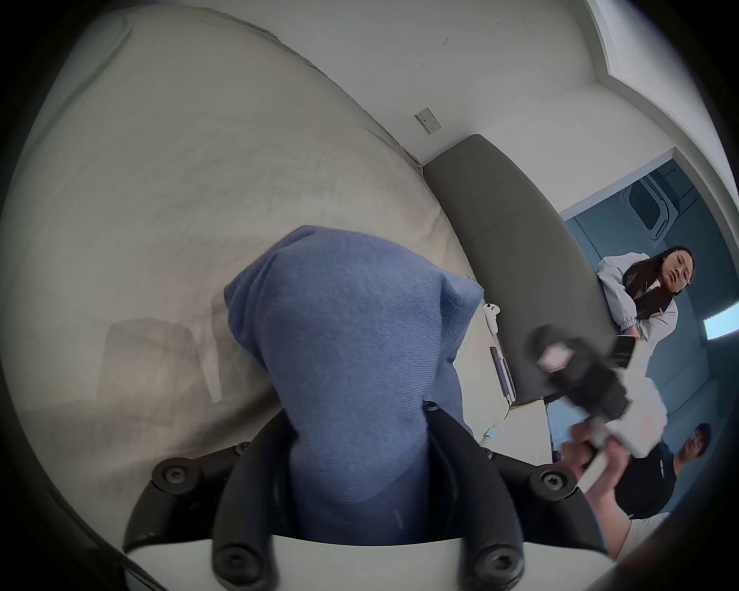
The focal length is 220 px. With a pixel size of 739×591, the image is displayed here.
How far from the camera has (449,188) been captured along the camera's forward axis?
111.4 centimetres

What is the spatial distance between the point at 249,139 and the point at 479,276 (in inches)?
37.26

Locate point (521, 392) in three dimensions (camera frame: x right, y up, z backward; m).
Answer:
(0.565, -0.359, -0.641)

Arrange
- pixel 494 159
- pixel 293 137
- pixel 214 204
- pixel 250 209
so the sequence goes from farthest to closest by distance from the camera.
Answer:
pixel 494 159 > pixel 293 137 > pixel 250 209 > pixel 214 204

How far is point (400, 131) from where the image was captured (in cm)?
110.1

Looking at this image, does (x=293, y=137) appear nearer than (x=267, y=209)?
No

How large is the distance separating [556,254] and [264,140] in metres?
0.98

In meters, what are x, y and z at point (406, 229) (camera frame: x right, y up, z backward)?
(0.064, 0.117, -0.367)

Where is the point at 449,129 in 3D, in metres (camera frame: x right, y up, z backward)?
(0.520, 1.088, -1.098)

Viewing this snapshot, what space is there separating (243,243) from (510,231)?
39.99 inches

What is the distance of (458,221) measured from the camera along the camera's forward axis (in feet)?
3.37

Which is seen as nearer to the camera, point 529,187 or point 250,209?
point 250,209

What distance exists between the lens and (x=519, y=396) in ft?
2.11

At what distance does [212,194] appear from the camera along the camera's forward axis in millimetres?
114

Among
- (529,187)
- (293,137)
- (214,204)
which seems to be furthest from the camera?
(529,187)

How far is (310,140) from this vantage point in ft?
0.83

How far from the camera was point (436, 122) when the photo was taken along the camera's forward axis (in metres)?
1.05

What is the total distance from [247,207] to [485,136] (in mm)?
1597

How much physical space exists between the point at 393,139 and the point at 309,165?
3.940 feet

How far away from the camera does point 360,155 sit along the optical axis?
0.39m

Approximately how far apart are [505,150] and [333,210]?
4.477 feet

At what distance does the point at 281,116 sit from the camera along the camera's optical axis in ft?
0.74

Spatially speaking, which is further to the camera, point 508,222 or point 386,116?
point 386,116
